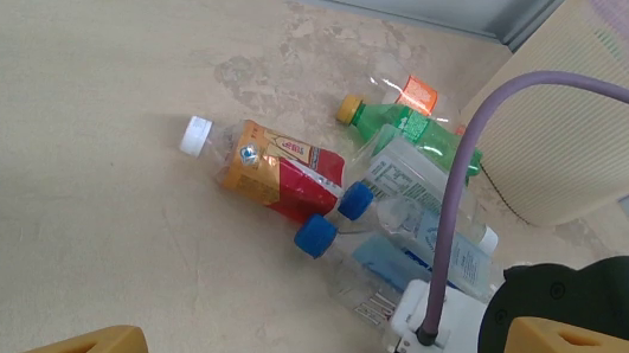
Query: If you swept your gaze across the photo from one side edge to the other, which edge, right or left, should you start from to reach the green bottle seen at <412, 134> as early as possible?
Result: right
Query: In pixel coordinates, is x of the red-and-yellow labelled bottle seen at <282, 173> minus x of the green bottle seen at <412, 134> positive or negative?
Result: negative
